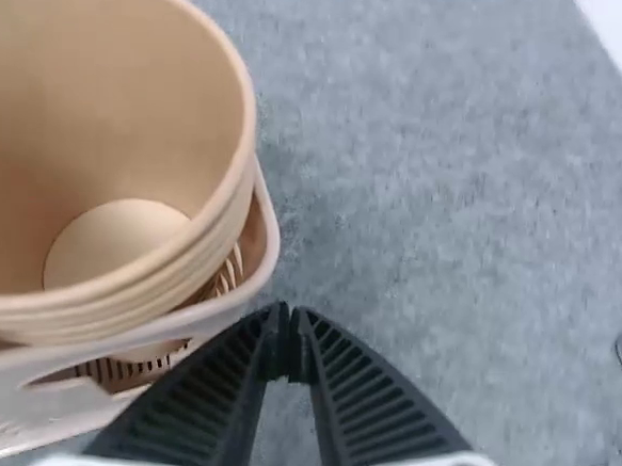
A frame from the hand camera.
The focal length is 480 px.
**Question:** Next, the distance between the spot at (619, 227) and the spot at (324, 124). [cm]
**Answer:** 23 cm.

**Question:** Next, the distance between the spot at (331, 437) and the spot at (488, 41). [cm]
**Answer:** 41 cm.

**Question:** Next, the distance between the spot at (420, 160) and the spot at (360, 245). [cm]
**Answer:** 8 cm.

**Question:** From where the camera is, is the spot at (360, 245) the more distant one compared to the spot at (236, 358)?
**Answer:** Yes.

